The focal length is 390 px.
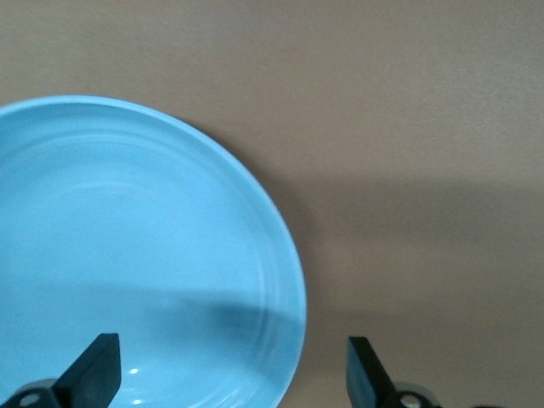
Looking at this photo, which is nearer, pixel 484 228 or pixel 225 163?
pixel 225 163

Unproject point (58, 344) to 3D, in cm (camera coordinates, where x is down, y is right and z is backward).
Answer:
(7.5, -11.4, -20.2)

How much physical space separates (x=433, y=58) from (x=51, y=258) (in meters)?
0.210

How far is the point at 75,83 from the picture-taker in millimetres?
181

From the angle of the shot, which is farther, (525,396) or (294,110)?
(525,396)

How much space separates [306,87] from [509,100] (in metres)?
0.096

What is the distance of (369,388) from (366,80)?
0.131 metres

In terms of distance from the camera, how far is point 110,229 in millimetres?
191

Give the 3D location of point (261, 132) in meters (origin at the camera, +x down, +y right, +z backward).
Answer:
(-0.034, -0.005, -0.186)

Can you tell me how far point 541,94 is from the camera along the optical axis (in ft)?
0.602

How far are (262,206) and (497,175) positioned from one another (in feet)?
0.381

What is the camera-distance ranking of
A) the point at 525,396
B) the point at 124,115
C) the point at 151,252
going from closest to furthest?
the point at 124,115 < the point at 151,252 < the point at 525,396

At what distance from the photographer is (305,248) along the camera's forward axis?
198mm

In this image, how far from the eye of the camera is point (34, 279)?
0.195 metres

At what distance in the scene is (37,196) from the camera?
0.613ft

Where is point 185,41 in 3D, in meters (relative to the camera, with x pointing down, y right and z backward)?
(-0.075, -0.040, -0.177)

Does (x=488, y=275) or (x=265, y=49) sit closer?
(x=265, y=49)

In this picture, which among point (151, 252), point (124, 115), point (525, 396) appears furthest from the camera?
point (525, 396)

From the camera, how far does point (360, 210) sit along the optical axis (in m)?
0.194

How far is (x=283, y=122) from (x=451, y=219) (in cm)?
9.7

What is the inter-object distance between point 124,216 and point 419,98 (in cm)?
15.3

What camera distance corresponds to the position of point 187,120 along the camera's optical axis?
185 millimetres

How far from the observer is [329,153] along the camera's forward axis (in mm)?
188
